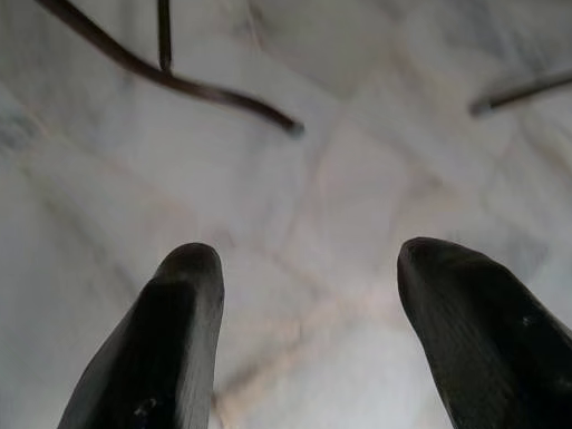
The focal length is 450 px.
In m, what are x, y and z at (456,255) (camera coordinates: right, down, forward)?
(0.032, 0.008, 0.086)

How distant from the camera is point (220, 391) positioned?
1.983 ft

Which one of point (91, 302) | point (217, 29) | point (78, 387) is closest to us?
point (78, 387)

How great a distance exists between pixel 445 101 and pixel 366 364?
1.589 ft

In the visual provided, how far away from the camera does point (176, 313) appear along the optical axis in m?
0.067

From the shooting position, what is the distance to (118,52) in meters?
0.484

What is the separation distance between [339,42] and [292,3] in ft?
0.380

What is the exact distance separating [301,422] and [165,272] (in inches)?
23.67

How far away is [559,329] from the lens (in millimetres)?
64

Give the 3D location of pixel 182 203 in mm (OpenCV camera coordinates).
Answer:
(-154, -16, 660)

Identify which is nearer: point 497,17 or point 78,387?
point 78,387

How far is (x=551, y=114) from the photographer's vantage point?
0.835m

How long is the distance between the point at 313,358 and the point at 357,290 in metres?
0.118

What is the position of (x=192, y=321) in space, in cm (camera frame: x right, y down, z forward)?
(-1.4, 1.6, 6.6)

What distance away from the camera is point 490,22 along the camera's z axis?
2.821 ft

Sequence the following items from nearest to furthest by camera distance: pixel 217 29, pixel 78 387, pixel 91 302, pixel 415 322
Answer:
1. pixel 78 387
2. pixel 415 322
3. pixel 91 302
4. pixel 217 29

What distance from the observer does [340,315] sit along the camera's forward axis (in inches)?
25.85

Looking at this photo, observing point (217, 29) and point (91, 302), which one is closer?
point (91, 302)

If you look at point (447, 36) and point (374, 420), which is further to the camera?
point (447, 36)

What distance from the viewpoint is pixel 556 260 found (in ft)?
2.489

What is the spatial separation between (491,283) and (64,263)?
2.108ft

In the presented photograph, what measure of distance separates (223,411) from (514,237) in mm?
536

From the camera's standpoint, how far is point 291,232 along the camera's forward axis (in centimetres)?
67.6
